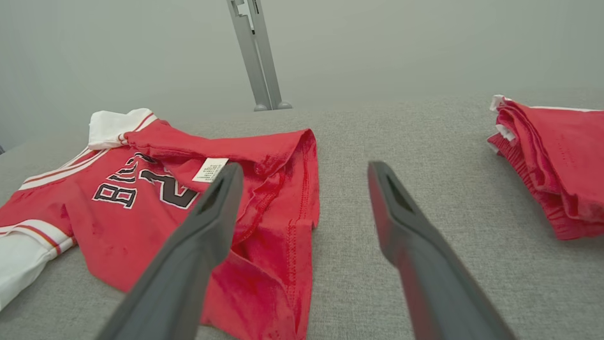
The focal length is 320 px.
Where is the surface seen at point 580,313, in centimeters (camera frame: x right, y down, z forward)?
(16.1, 8.3, 18.6)

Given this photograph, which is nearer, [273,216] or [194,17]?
[273,216]

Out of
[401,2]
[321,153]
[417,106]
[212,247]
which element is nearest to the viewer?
[212,247]

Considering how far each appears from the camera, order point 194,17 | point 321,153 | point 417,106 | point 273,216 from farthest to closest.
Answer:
point 194,17, point 417,106, point 321,153, point 273,216

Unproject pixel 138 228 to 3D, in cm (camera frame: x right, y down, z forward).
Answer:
(-15.6, 5.6, 29.8)

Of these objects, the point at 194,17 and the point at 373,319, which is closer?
the point at 373,319

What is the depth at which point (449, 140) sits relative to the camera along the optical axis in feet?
1.111

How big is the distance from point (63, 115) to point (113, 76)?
26.4 centimetres

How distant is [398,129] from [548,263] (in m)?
0.199

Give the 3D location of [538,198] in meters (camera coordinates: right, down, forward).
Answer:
(0.167, 0.020, 0.225)

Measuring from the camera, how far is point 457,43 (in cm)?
68.7

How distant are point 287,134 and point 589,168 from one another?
0.825 ft

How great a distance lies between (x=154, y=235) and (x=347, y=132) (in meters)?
0.241

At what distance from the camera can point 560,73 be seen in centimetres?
69.7

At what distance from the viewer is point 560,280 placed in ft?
0.662

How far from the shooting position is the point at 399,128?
0.374m

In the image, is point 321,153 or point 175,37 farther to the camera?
point 175,37

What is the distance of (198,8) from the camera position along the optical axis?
725mm

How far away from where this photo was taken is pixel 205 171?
1.003 feet

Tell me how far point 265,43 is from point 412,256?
2.512ft

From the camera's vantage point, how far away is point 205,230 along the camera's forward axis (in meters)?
0.082

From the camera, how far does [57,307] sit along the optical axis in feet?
0.828

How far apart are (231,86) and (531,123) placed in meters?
0.725
